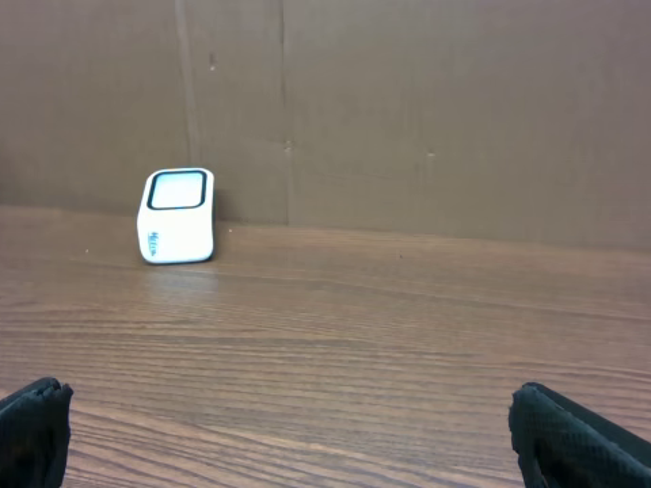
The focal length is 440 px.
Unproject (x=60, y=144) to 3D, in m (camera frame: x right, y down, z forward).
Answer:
(-0.426, -0.160, 0.679)

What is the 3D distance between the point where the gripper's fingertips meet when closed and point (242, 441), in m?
0.243

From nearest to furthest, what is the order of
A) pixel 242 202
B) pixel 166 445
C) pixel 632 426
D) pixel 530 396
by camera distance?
pixel 530 396 < pixel 166 445 < pixel 632 426 < pixel 242 202

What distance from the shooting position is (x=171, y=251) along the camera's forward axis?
0.530m

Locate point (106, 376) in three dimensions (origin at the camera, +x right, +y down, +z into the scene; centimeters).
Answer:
(-18.5, 11.2, 36.1)

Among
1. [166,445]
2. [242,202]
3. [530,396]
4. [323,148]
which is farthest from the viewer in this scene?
[242,202]

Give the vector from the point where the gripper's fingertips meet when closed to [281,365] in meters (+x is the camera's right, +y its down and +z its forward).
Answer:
(-0.033, 0.070, 0.283)

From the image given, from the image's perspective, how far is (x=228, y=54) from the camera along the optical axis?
1.876ft

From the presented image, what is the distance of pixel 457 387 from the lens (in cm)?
35.9

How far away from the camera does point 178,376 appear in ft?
1.191

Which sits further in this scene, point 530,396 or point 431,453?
point 431,453

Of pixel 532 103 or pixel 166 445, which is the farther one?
pixel 532 103

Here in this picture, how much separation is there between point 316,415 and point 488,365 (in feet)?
0.517

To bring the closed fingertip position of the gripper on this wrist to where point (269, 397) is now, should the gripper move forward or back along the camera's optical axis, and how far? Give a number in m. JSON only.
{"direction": "forward", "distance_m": 0.249}

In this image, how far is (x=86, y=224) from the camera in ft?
2.150

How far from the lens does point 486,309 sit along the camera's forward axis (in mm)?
458

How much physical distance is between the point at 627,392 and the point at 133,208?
0.672 meters

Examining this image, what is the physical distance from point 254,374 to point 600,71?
1.638ft

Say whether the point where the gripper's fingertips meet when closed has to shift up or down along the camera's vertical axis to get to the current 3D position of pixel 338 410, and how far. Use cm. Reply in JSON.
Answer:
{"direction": "down", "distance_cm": 9.2}

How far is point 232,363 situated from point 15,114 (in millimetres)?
600

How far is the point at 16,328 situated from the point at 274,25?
17.80 inches

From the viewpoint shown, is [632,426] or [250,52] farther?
[250,52]

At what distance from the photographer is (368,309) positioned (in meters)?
0.458

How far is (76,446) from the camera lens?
29.7 cm

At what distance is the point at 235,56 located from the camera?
1.874 ft

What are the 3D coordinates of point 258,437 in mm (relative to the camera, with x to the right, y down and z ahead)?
(-48, 137, 310)

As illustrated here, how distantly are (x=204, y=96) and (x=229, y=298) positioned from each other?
30.1 cm
